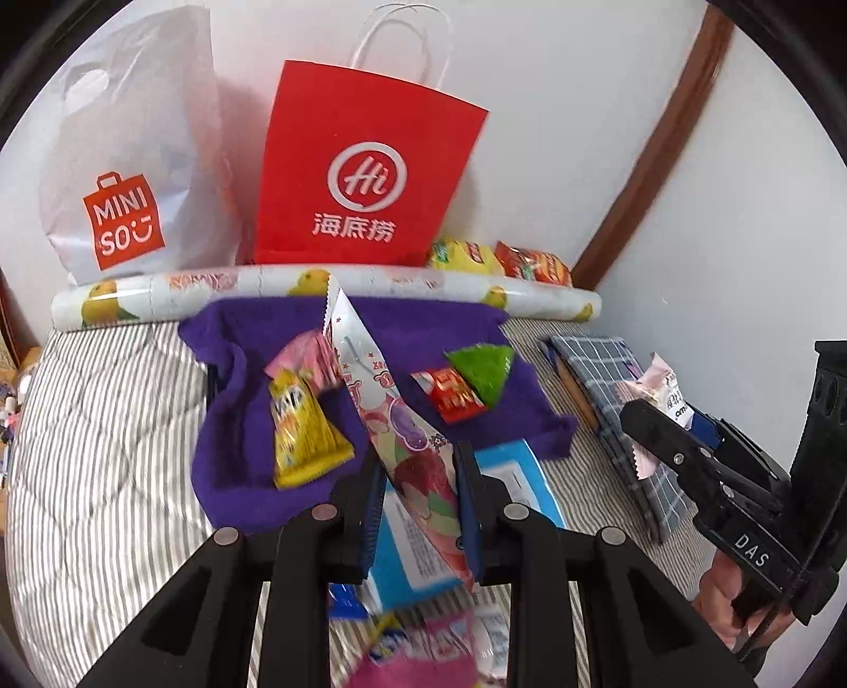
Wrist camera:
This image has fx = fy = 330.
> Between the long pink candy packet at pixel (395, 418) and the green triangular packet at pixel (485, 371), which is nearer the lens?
The long pink candy packet.
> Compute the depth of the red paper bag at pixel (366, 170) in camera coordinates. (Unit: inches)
11.6 in.
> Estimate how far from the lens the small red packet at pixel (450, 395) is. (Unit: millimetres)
317 mm.
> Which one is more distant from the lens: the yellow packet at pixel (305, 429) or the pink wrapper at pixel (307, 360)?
The pink wrapper.
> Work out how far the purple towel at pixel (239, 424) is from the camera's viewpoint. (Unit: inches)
9.2 in.
